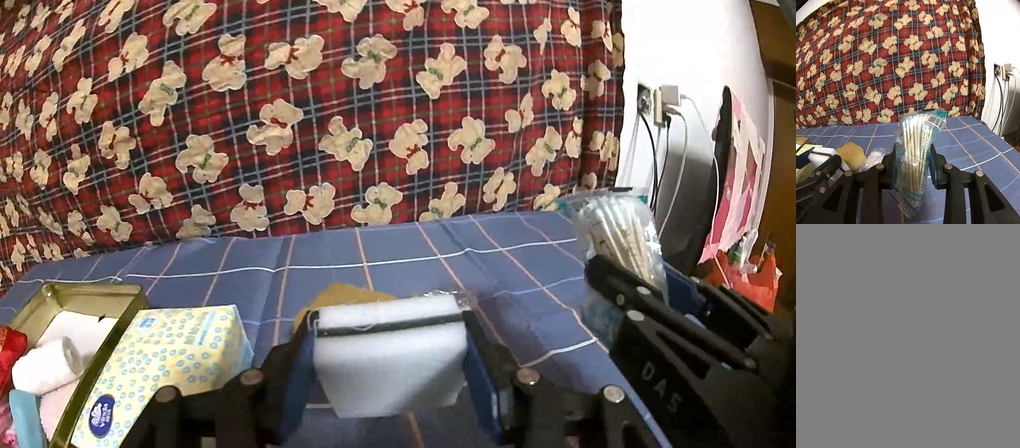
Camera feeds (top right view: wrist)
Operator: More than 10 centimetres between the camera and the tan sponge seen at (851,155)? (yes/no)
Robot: Yes
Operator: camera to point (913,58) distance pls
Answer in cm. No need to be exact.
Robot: About 38 centimetres
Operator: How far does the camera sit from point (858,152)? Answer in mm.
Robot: About 209 millimetres
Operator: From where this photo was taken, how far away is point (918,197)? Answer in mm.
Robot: About 74 millimetres
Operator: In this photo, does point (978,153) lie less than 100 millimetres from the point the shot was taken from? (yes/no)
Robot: No
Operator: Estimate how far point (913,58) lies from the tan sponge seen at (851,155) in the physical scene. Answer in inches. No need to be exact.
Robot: About 15 inches
